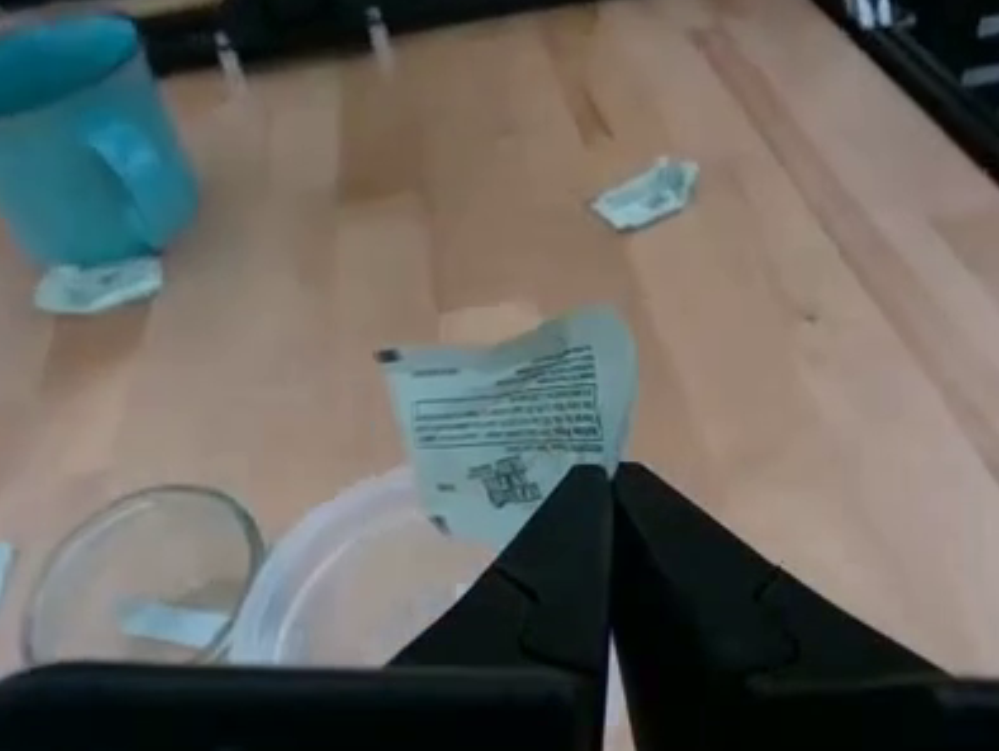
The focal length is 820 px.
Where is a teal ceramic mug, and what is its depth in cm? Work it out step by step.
Location: (95, 156)
Opposite edges: (15, 33), (105, 263)
Size in pixels = √((105 − 15)² + (263 − 33)²) = 247 px
Real size ≈ 12.4 cm
Distance from the camera = focal length × real size / size in pixels = 820 × 12.4 / 247 = 41.2 cm
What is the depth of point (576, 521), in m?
0.084
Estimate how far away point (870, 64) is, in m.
0.497
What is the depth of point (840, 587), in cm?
26.8
